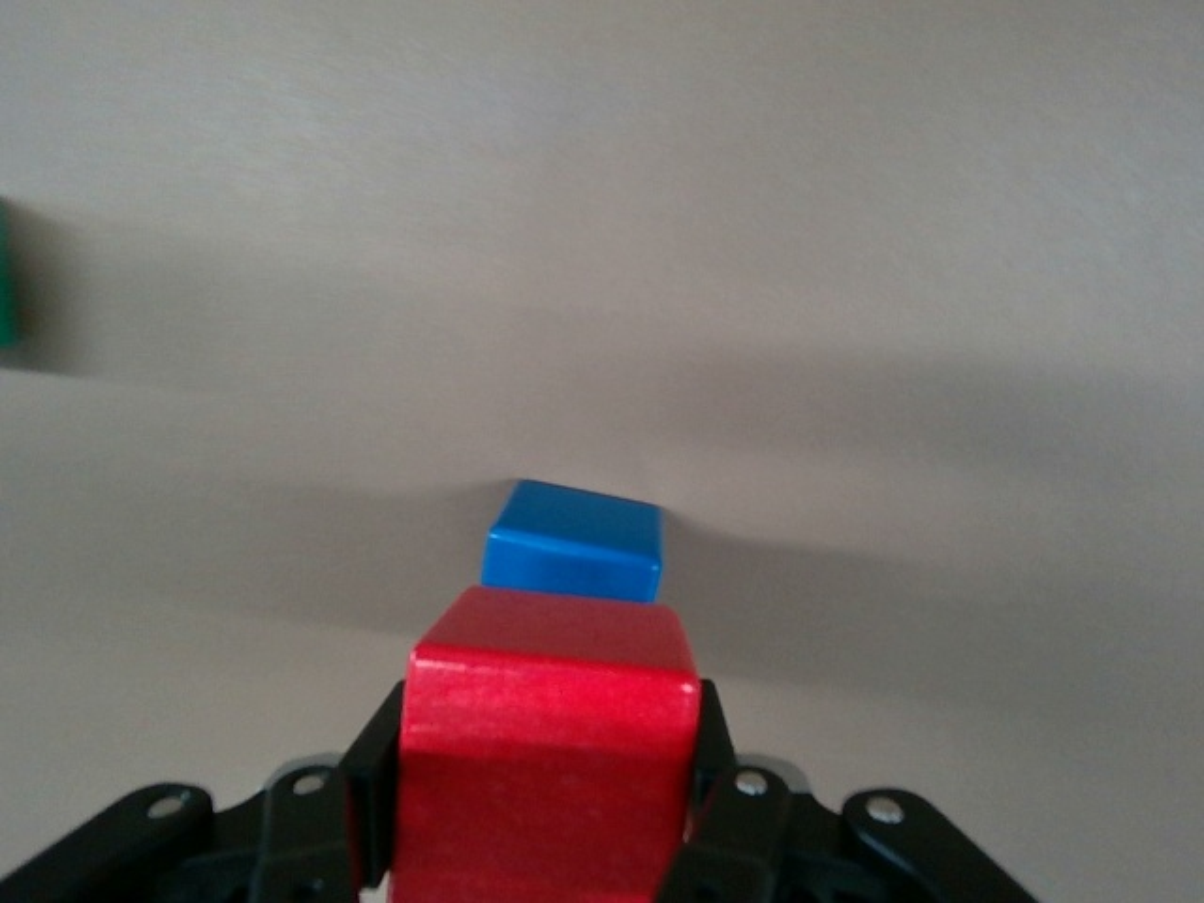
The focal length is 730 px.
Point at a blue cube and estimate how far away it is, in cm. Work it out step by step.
Position in the image: (567, 540)
Opposite edges: (489, 531), (659, 551)
Span in the image = sqrt((659 - 489)^2 + (551 - 531)^2) = 171 px
True span ≈ 5.0 cm
Distance = focal length * true span / span in the image = 730 * 5.0 / 171 = 21.3 cm
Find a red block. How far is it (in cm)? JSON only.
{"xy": [550, 715], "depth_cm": 13.4}
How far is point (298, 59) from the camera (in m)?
0.217
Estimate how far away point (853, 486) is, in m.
0.243
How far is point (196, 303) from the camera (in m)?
0.239
